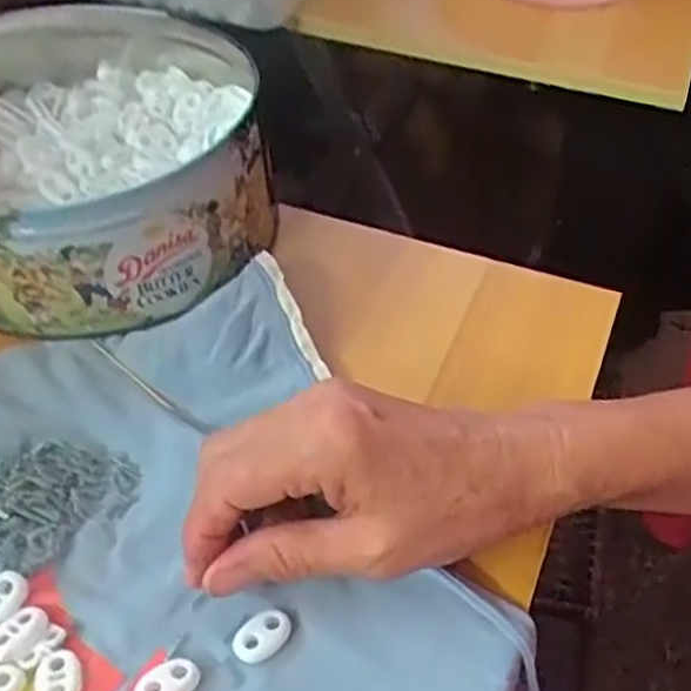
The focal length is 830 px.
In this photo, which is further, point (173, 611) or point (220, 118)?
point (220, 118)

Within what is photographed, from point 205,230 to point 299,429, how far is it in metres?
0.161

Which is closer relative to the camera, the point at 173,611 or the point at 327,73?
the point at 173,611

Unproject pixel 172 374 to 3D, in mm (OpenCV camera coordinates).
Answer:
(-79, 15, 395)

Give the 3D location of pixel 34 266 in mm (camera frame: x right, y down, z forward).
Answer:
(-134, -33, 388)

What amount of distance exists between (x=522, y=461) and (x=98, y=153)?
29.4 cm

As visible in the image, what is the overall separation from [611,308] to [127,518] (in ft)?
0.881

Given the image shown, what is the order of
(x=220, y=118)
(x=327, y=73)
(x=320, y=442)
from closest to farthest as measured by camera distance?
(x=320, y=442), (x=220, y=118), (x=327, y=73)

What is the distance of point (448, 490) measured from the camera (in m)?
0.281

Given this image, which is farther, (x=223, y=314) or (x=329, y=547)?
(x=223, y=314)

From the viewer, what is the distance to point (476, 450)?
29.1 centimetres

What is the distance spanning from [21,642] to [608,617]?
685 millimetres

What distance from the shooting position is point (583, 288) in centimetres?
44.1

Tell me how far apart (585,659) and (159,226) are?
66.8 cm

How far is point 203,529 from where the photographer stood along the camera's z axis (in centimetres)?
29.0

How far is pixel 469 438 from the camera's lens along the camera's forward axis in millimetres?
294

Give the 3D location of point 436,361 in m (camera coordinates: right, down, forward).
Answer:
(0.055, 0.010, 0.495)

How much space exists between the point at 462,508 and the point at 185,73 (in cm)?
35.4

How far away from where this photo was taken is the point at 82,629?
31.0cm

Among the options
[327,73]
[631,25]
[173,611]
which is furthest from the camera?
[327,73]

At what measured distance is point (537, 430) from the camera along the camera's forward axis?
0.302m

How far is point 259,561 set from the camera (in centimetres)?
29.6

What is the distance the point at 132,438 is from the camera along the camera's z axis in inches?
14.53
